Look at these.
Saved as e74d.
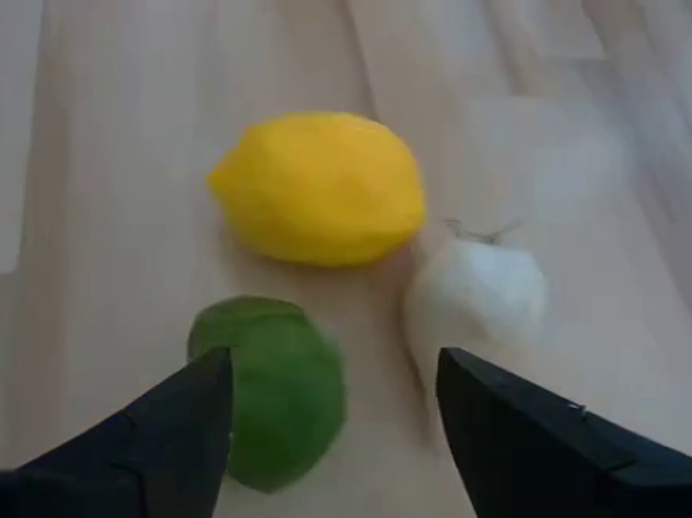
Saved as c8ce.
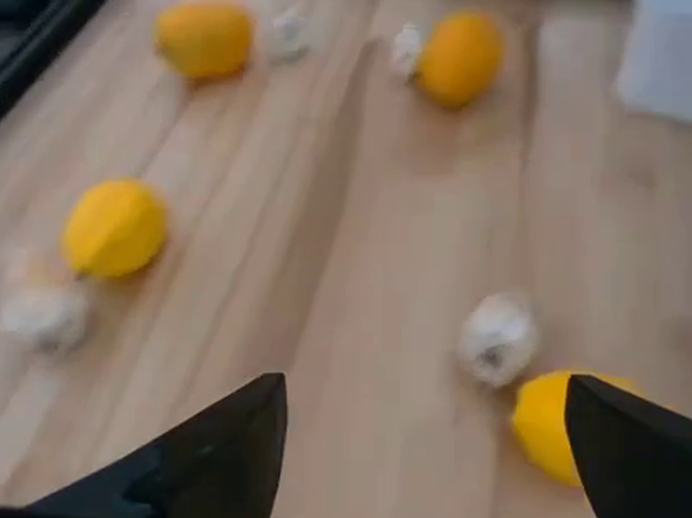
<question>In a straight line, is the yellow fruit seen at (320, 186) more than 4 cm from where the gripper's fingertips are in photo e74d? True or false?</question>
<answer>True</answer>
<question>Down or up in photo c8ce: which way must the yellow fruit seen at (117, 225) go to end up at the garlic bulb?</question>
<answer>Down</answer>
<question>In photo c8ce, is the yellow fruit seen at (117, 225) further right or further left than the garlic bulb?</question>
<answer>Left</answer>
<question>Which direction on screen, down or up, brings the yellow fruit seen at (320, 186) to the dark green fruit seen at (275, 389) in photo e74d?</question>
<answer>Down</answer>
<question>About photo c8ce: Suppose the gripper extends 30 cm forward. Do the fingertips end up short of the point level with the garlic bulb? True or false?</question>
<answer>False</answer>
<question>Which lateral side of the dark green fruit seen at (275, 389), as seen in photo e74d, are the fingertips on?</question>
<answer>Right</answer>
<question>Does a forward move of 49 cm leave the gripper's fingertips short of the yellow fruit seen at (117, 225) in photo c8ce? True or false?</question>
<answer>False</answer>
